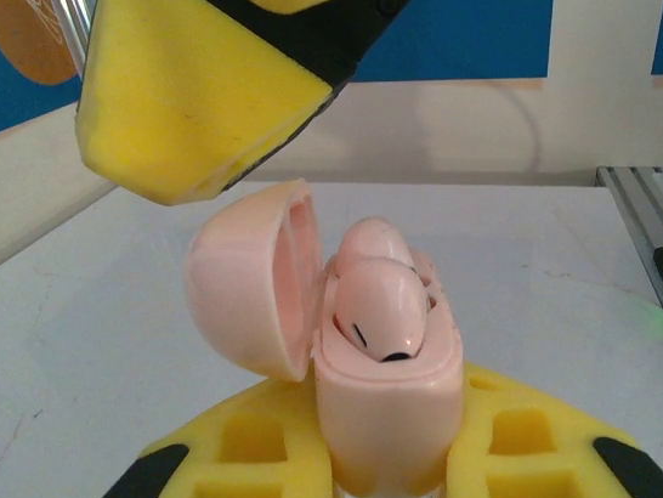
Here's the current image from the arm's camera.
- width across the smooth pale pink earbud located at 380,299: 12 mm.
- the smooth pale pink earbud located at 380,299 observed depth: 60 mm.
